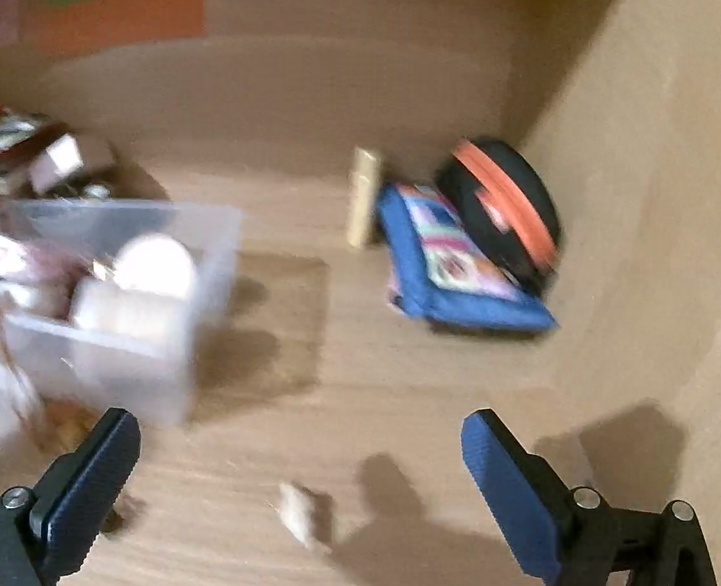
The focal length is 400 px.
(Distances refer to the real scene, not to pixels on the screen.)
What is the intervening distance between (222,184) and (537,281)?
0.327 m

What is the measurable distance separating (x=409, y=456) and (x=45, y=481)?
19.5cm

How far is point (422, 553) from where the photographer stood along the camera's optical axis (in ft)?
0.548

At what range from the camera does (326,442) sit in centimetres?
21.7

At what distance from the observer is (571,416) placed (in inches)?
9.98

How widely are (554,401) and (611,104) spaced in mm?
217

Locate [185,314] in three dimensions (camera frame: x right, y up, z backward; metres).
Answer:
(-0.086, -0.010, -0.182)

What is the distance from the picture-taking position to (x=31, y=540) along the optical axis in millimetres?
43

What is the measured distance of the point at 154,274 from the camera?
0.248 m

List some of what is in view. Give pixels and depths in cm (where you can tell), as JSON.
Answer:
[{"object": "clear plastic bin", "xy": [126, 372]}, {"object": "small pale scrap", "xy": [302, 517], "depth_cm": 17.0}]

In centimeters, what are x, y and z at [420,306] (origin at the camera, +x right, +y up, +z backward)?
(4.1, -0.9, -26.7)

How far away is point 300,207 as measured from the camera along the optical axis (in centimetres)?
42.6

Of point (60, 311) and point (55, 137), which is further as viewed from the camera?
point (55, 137)

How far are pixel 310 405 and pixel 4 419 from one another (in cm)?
19.0

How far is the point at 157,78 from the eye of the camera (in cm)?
32.5

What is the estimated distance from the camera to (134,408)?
0.194 meters

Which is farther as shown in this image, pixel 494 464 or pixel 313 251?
pixel 313 251

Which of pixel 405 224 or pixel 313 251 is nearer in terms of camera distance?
pixel 405 224
